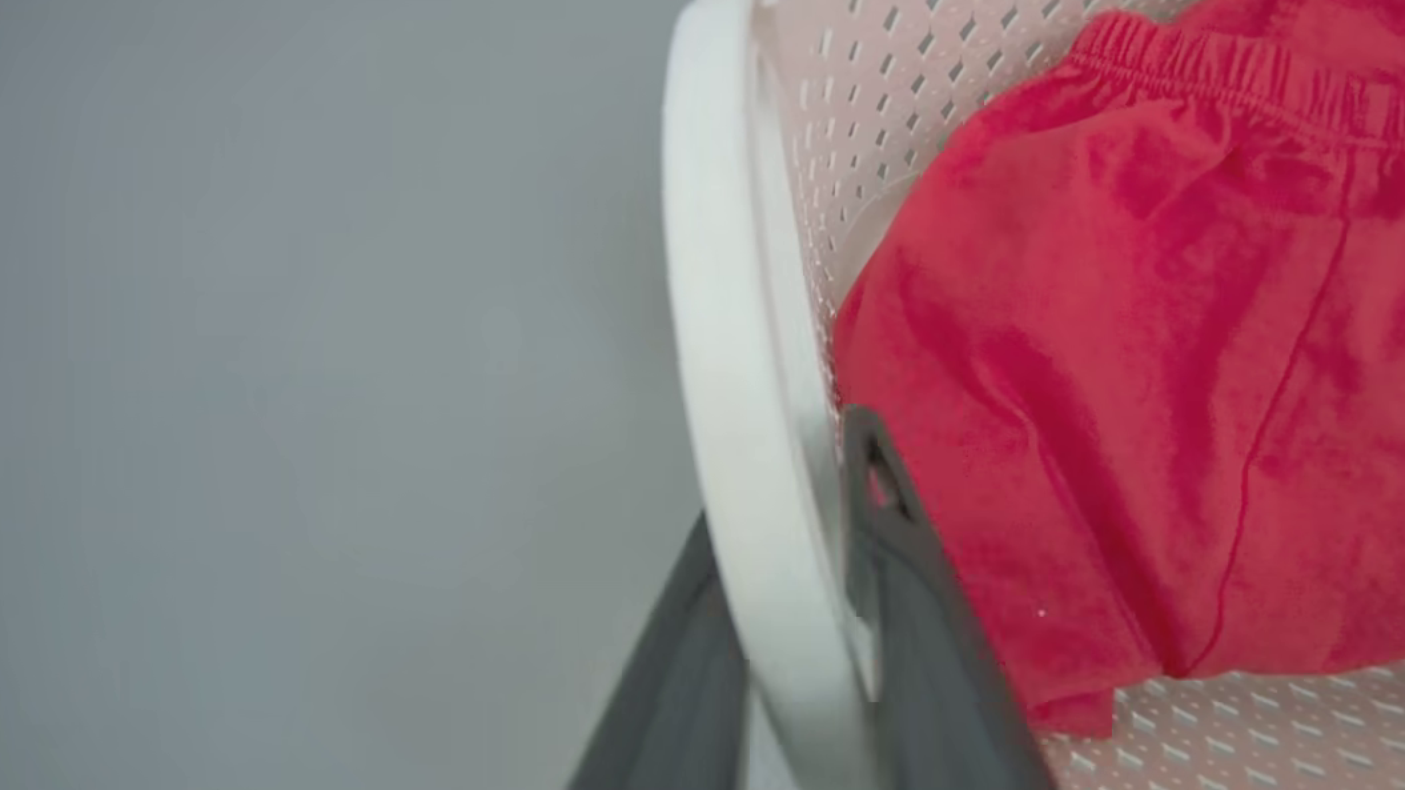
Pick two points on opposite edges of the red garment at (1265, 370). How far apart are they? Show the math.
Physical size ≈ 16.0 cm
Edges: (1181, 18), (1337, 670)
Apparent size = √((1337 - 1181)² + (670 - 18)²) = 670 px
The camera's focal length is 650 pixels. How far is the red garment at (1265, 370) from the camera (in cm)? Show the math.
Depth = focal length × physical size / apparent size = 650 × 16.0 / 670 = 15.5 cm
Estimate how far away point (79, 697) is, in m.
0.32
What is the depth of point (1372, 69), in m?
0.15
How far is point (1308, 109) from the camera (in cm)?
14.7
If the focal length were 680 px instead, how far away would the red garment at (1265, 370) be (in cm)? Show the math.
Depth = focal length × physical size / apparent size = 680 × 16.0 / 670 = 16.2 cm
